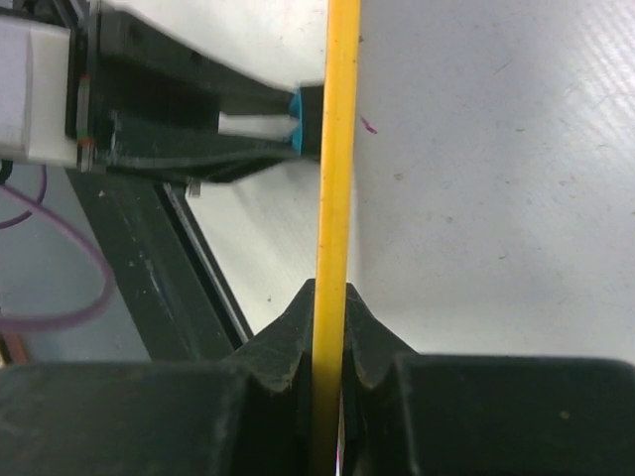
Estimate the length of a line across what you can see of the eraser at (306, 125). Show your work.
True size ≈ 3.9 cm
Opposite edges: (306, 85), (306, 157)
Apparent size = 157 − 85 = 72 px
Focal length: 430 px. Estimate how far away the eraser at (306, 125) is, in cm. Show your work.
Depth = focal length × true size ÷ apparent size = 430 × 3.9 ÷ 72 = 23.3 cm
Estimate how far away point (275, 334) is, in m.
0.096
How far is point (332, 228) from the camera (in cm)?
7.8
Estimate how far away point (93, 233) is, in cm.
51.2
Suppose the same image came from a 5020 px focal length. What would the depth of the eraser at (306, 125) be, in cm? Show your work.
Depth = focal length × true size ÷ apparent size = 5020 × 3.9 ÷ 72 = 271.9 cm
